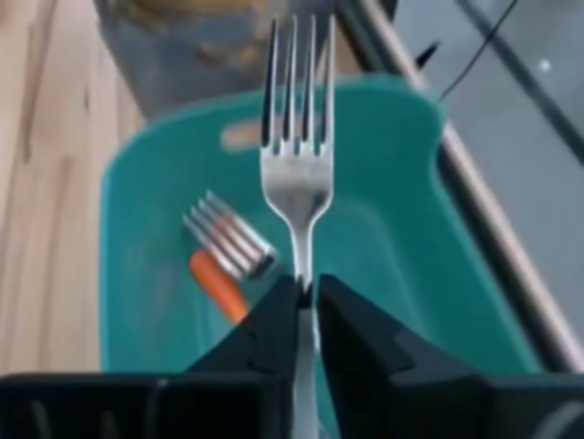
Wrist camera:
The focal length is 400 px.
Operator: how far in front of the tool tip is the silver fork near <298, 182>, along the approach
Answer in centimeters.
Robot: Only counting the approach direction, the silver fork near <298, 182> is forward of the fingertip plane by 1.7 centimeters.
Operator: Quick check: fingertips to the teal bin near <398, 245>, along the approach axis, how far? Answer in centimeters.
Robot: To be level with the teal bin near <398, 245>, the gripper must still advance 10.1 centimeters.
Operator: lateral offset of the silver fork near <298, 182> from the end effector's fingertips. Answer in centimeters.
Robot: The arm's lateral step to align the jaws with the silver fork near <298, 182> is 0.3 centimeters left.
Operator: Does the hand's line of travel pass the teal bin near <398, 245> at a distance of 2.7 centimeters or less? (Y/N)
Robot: N
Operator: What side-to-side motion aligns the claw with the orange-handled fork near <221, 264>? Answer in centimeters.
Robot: To be in line with the orange-handled fork near <221, 264>, the fingertips should slide 3.8 centimeters left.
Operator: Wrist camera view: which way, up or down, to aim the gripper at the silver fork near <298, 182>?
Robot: To point right at the silver fork near <298, 182>, the image-frame shift for the gripper is up.
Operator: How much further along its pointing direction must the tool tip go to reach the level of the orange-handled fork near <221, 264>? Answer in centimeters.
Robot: The forward distance from the fingertips along the tool axis to the orange-handled fork near <221, 264> is 9.5 centimeters.
